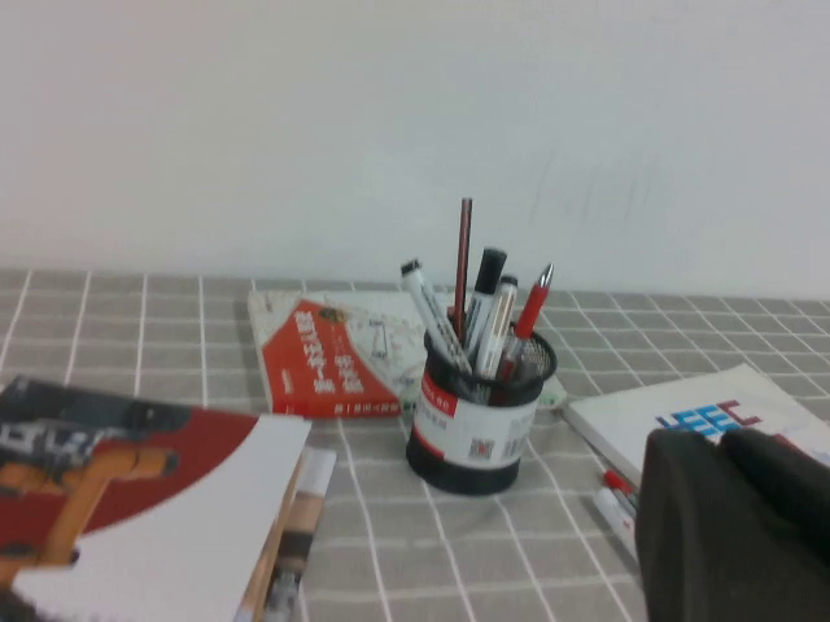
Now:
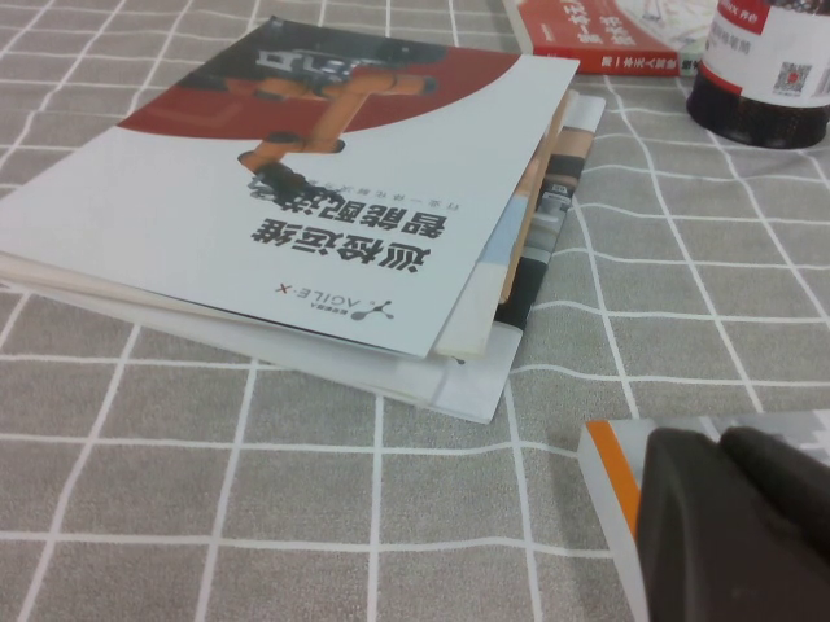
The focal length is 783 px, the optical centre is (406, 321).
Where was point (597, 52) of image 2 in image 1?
[330, 402]
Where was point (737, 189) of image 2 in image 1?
[442, 554]
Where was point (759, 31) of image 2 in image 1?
[451, 415]
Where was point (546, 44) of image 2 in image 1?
[285, 397]
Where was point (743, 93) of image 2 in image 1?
[446, 457]
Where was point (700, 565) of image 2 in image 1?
on the gripper
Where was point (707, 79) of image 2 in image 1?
[418, 439]
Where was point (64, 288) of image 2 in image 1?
out of view
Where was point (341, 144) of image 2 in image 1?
[77, 552]
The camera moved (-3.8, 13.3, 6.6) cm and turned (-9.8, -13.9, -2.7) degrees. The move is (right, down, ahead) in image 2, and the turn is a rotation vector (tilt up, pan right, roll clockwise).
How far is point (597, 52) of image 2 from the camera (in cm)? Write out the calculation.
Match in image 1: (330, 402)
Lens distortion: small
Without the rotation = (330, 402) rotated by (9.8, 13.9, 2.7) degrees = (521, 268)
Shift in y = 268 - 52 = 216 px
Pixels from centre = 268 - 321 = -53 px
Depth = (focal length * move down - pixels from centre * move ahead) / shift = (783 * 13.3 - (-53) * 6.6) / 216 = (10413.9 - (-349.8)) / 216 = 10763.7 / 216 = 49.8 cm
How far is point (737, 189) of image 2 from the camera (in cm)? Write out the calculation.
Match in image 1: (442, 554)
Lens distortion: small
Without the rotation = (442, 554) rotated by (9.8, 13.9, 2.7) degrees = (626, 426)
Shift in y = 426 - 189 = 237 px
Pixels from centre = 426 - 321 = 105 px
Depth = (focal length * move down - pixels from centre * move ahead) / shift = (783 * 13.3 - 105 * 6.6) / 237 = (10413.9 - 693) / 237 = 9720.9 / 237 = 41.0 cm
